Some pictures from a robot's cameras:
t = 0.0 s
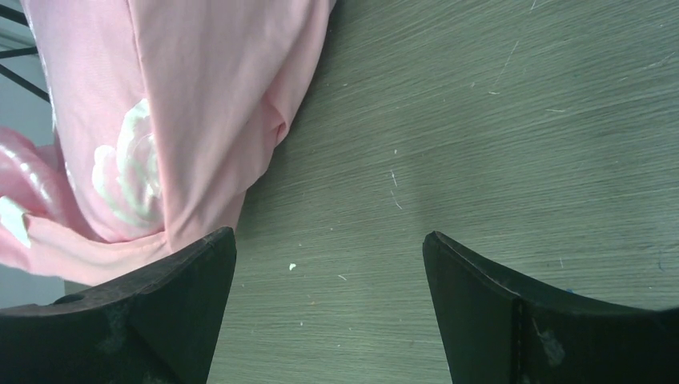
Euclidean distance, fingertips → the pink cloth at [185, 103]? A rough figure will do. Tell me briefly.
Approximately 18 cm.
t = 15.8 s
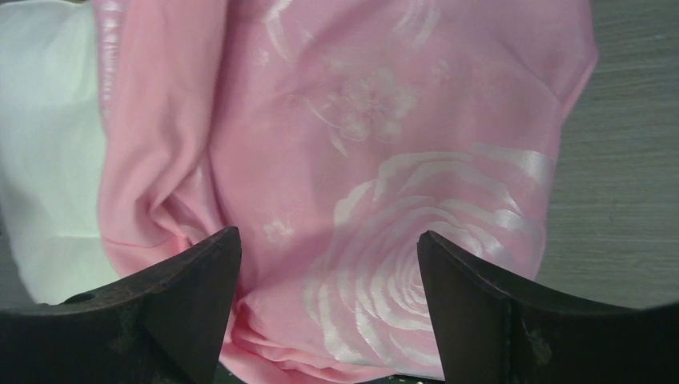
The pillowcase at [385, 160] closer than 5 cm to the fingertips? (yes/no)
no
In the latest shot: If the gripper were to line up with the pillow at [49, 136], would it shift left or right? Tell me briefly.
Hmm, left.
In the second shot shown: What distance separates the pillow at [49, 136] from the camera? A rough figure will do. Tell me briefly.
32 cm or so.
